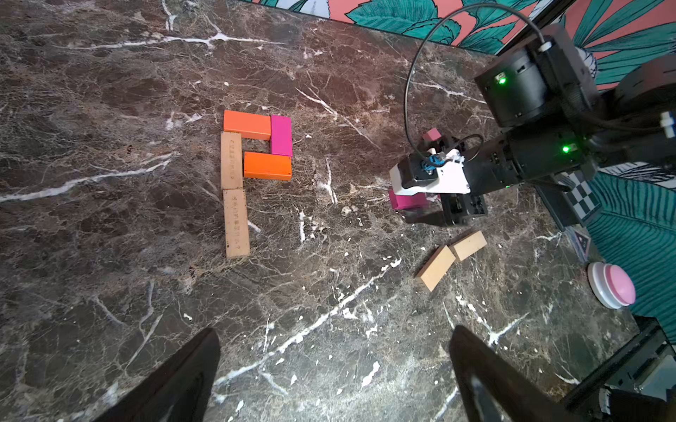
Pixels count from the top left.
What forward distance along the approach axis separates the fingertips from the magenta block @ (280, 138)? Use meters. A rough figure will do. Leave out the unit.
0.27

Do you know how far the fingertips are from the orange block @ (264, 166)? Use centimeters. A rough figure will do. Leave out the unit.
25

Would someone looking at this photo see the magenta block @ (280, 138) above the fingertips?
yes

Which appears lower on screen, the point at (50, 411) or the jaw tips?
the point at (50, 411)

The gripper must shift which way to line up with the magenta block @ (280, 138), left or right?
left

